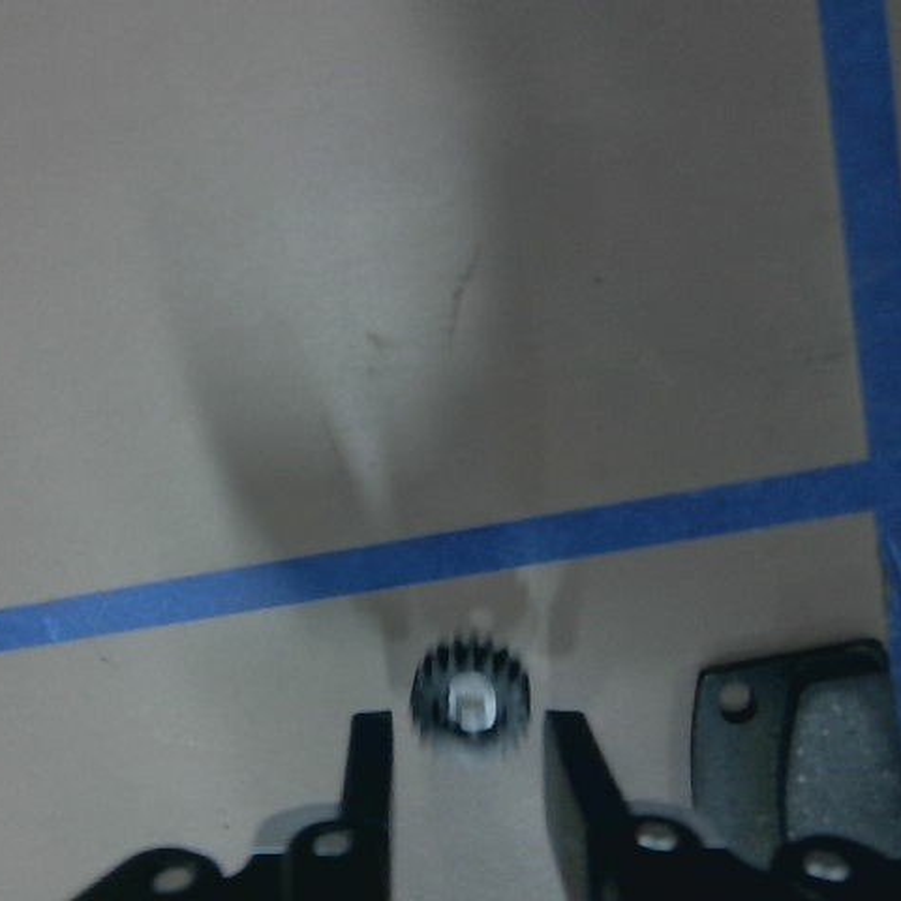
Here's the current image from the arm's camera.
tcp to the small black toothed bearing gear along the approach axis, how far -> 13 mm
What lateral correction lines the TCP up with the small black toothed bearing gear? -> right: 2 mm
